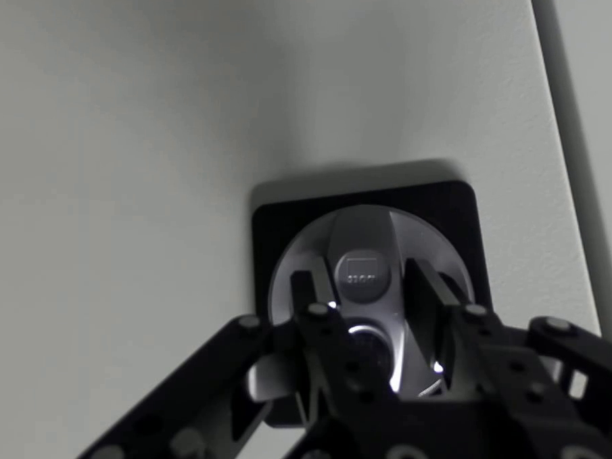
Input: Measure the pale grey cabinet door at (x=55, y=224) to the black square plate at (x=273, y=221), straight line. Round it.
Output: 11 centimetres
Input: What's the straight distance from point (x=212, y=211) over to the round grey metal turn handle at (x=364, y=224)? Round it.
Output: 7 centimetres
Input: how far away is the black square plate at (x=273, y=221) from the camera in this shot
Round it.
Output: 19 centimetres
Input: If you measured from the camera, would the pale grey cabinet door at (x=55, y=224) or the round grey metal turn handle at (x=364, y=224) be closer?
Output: the round grey metal turn handle
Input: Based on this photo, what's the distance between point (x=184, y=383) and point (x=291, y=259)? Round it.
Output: 9 centimetres
